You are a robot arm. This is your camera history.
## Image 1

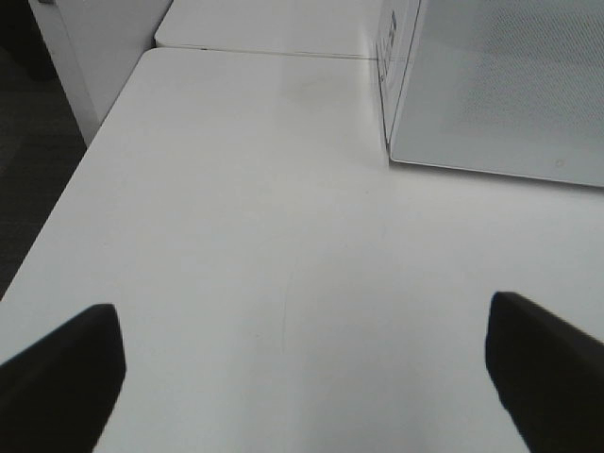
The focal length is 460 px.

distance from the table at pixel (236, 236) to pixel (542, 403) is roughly 37.0 cm
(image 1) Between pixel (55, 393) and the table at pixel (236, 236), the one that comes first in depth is pixel (55, 393).
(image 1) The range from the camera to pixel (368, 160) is 52.8 cm.
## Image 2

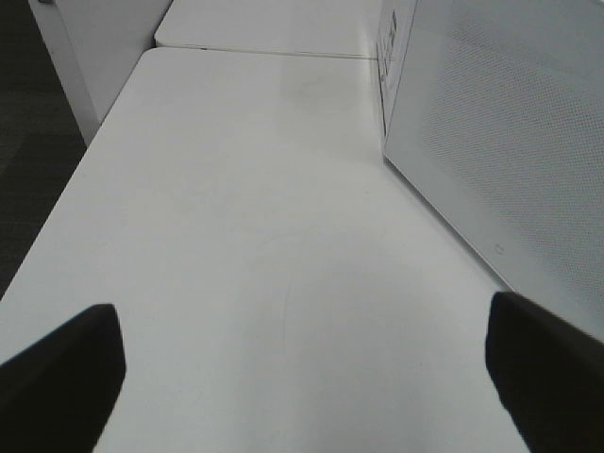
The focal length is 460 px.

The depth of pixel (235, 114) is 58.1 cm.
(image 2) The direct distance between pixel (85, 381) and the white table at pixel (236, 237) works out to 34.8 cm.
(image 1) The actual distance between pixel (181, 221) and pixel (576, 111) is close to 39.2 cm.
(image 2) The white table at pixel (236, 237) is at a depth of 44.9 cm.
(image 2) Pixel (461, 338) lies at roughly 38.3 cm from the camera.
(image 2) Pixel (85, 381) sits 10.2 cm from the camera.
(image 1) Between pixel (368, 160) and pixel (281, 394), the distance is 27.7 cm.
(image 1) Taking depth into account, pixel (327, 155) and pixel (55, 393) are 45.9 cm apart.
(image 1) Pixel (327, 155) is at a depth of 53.3 cm.
